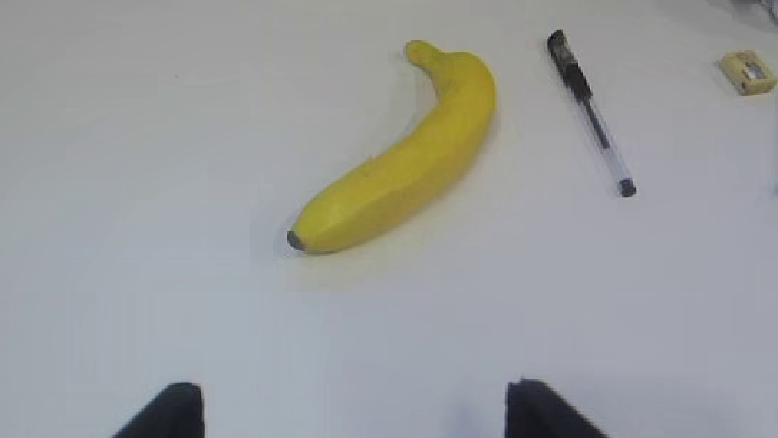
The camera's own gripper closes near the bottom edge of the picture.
Left or right of the claw is the pen located at 566,63? Reply in plain English.
The pen located at 566,63? right.

If I wanted my jaws lined up with the banana, how far would I slide sideways? Reply in plain English.
Maybe 0.9 inches right.

Please report the up or down distance, in the wrist camera image, between the gripper's pointing line and the pen located at 566,63. Reply in plain English.
Target offset 0.5 inches up.

